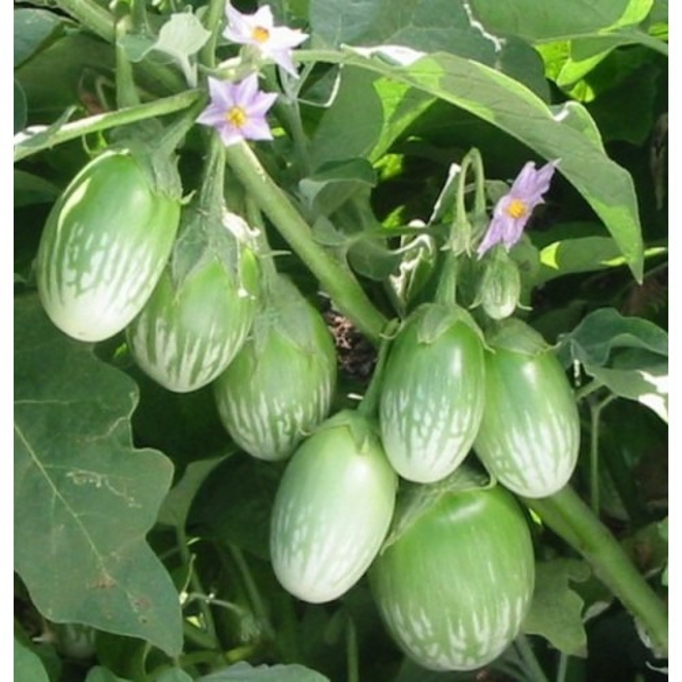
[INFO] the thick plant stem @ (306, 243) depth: 0.79 m
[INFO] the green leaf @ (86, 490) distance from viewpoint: 0.79 m
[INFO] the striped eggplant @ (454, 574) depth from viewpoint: 0.82 m
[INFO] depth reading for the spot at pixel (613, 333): 0.83 m
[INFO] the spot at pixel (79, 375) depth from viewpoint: 0.81 m
